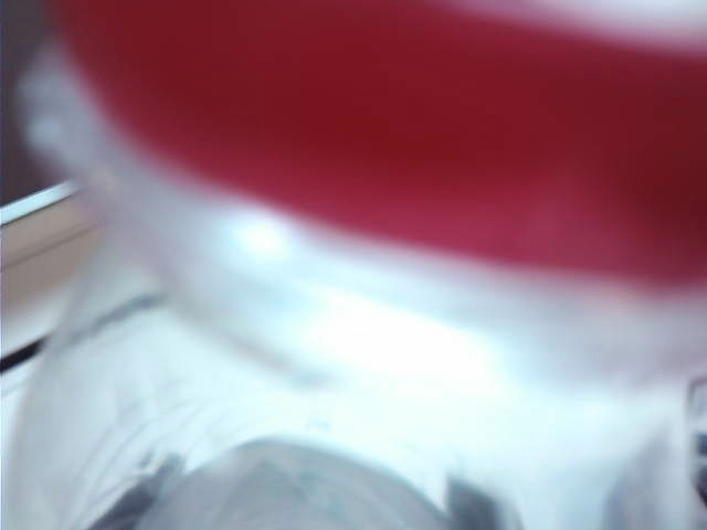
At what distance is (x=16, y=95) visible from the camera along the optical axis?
331 millimetres

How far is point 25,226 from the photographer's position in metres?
0.388

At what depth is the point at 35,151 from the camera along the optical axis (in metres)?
0.370

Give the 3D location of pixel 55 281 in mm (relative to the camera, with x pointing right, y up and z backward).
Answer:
(-214, -10, -352)

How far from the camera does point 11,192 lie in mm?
380

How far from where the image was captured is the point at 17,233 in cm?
38.4

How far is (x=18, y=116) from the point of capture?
34.1 centimetres

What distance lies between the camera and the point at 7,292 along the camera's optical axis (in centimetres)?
34.7

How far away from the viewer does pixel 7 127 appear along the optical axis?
33.7 cm

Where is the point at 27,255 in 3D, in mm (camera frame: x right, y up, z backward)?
(-246, 8, -369)

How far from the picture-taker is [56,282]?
1.151ft
